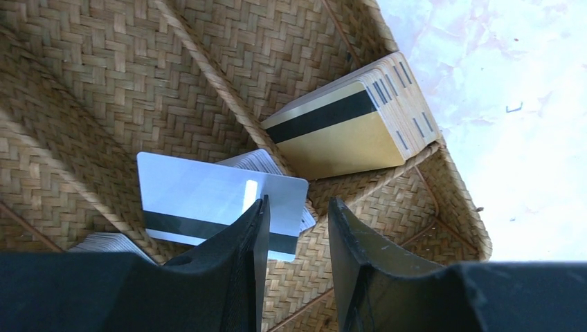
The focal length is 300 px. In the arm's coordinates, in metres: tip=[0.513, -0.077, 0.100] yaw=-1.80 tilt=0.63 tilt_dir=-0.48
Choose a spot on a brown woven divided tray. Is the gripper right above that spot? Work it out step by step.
Brown woven divided tray: at (158, 76)
Going straight down, the gripper lands at: (295, 199)
Offset right in the picture ≈ -0.080 m
Offset up in the picture ≈ 0.064 m
Picture right, in the arm's axes = (cos(yaw), sin(yaw)) = (cos(-1.80), sin(-1.80)) = (-0.227, -0.974)
Picture up, in the arm's axes = (-sin(yaw), cos(yaw)) = (0.974, -0.227)
Move = offset right * picture right + offset up * picture up = -0.080 * (-0.227, -0.974) + 0.064 * (0.974, -0.227) = (0.080, 0.063) m
Target = tip + move = (0.513, -0.077) + (0.080, 0.063) = (0.593, -0.014) m
Length of the move = sqrt(0.080^2 + 0.063^2) = 0.102 m
Lined up (within 0.02 m)? 0.102 >= 0.02, so no
